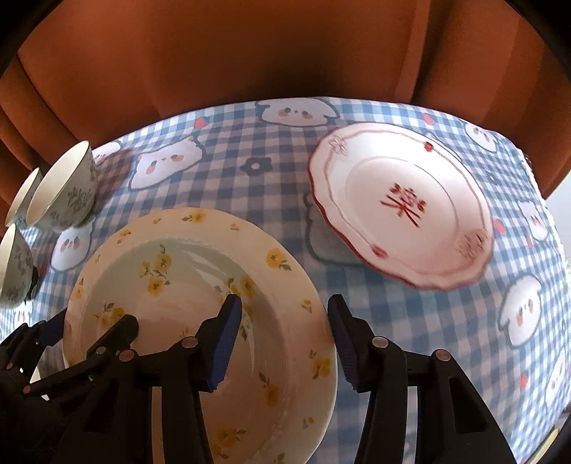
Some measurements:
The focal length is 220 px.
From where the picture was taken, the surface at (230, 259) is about 12.8 centimeters away.
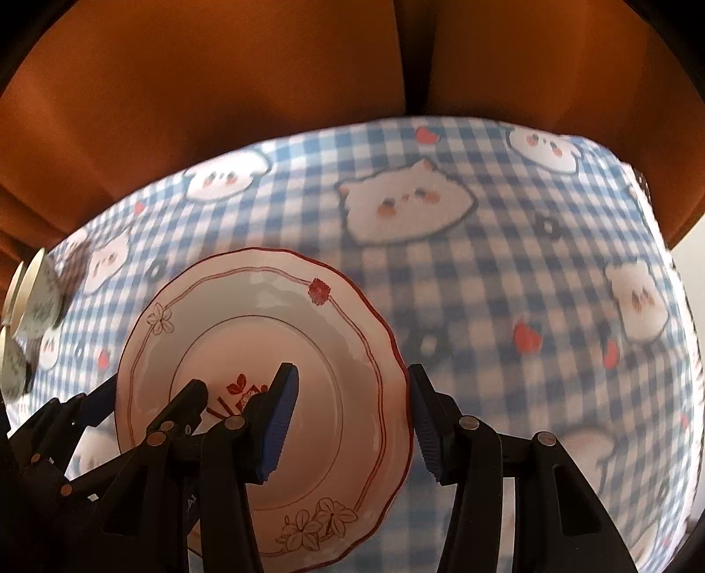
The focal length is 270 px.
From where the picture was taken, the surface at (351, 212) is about 19.3 centimeters away.
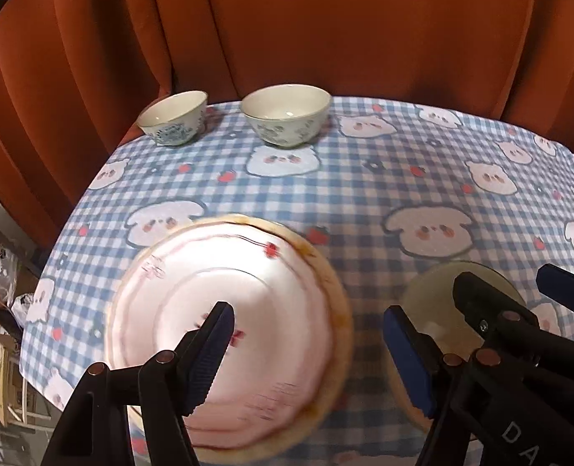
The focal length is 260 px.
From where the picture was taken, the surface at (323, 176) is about 32.1 centimeters away.
